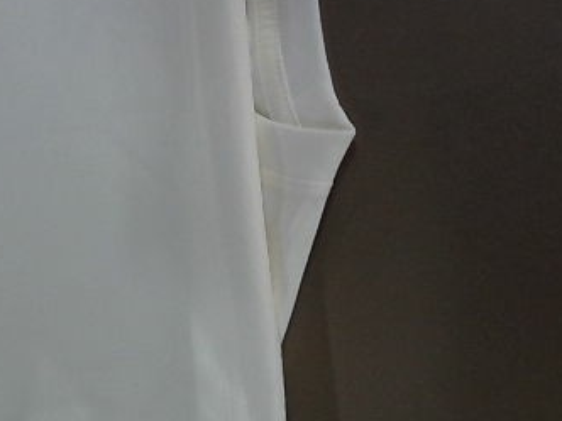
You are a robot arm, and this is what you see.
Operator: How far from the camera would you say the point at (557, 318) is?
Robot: roughly 28.0 centimeters
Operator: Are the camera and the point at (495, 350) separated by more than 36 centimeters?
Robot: no
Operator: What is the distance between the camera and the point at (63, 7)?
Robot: roughly 34.9 centimeters
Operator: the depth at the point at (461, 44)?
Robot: roughly 29.3 centimeters
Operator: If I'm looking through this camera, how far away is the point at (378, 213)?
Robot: roughly 30.3 centimeters
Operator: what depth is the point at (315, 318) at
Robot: roughly 31.0 centimeters
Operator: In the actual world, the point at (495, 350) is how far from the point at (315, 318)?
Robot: roughly 6.8 centimeters
